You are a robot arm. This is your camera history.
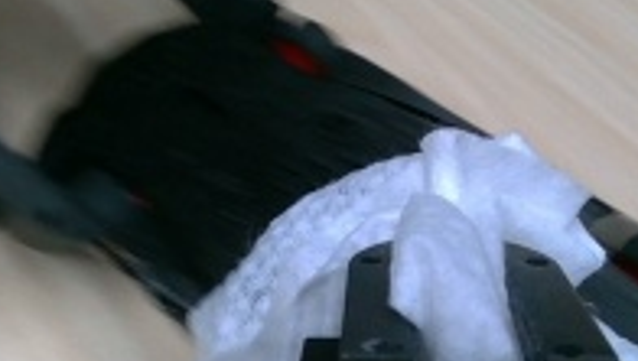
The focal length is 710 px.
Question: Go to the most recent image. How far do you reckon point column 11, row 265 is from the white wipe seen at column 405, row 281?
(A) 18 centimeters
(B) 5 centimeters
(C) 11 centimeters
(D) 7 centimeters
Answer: (C) 11 centimeters

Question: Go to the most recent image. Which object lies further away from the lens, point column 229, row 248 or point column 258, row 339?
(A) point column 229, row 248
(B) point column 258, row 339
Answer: (A) point column 229, row 248

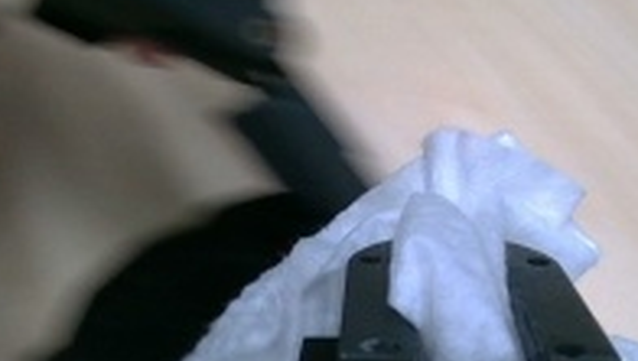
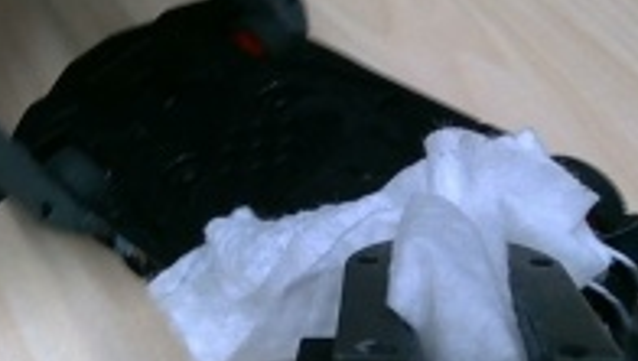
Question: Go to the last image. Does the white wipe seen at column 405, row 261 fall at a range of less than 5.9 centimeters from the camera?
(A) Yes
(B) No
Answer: (B) No

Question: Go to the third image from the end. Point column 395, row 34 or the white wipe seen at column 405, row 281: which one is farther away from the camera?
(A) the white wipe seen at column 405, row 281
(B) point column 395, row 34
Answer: (B) point column 395, row 34

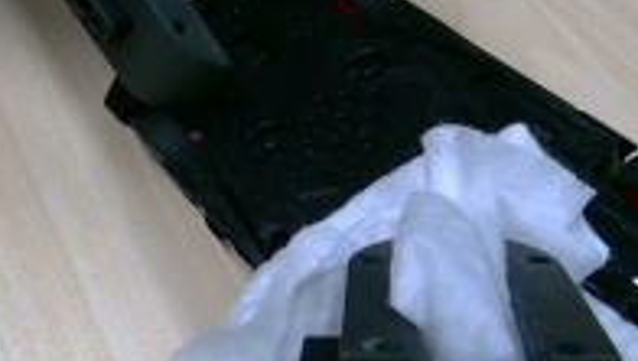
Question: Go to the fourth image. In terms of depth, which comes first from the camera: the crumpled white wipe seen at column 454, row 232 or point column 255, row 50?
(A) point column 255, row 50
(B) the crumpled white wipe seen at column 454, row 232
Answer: (B) the crumpled white wipe seen at column 454, row 232

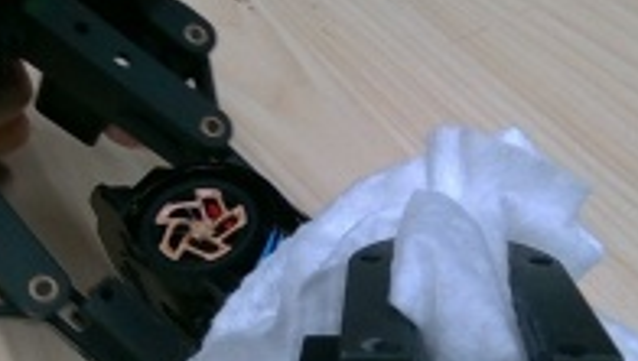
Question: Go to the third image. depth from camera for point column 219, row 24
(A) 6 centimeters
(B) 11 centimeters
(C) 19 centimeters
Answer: (C) 19 centimeters

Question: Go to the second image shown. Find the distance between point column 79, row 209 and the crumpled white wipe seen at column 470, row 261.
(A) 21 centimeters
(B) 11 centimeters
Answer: (B) 11 centimeters

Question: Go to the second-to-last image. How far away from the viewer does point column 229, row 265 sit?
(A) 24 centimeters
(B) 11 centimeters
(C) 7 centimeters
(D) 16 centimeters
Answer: (D) 16 centimeters

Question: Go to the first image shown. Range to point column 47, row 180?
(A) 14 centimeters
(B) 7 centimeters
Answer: (A) 14 centimeters

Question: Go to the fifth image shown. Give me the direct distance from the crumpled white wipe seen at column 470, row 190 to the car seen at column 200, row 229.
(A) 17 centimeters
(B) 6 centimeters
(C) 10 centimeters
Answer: (B) 6 centimeters

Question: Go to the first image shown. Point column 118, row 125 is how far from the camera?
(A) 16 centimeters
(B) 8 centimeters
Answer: (A) 16 centimeters

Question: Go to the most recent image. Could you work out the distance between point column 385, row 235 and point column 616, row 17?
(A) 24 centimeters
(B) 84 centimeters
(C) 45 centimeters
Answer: (A) 24 centimeters

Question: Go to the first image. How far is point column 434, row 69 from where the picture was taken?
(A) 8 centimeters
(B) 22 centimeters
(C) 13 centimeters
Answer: (B) 22 centimeters

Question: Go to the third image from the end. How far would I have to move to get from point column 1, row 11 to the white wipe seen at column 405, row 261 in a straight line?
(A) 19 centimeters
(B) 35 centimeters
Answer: (A) 19 centimeters

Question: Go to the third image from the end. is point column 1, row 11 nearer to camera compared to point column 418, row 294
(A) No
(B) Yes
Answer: (A) No

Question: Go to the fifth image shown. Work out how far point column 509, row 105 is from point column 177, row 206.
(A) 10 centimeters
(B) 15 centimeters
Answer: (B) 15 centimeters

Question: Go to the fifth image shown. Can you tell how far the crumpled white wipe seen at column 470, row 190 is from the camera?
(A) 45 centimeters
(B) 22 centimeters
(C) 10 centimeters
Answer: (C) 10 centimeters

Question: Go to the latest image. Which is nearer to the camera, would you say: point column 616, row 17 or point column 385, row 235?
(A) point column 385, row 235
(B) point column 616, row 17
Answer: (A) point column 385, row 235

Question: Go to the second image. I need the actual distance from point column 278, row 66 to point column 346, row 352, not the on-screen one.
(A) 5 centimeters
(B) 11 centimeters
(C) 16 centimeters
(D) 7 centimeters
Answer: (D) 7 centimeters

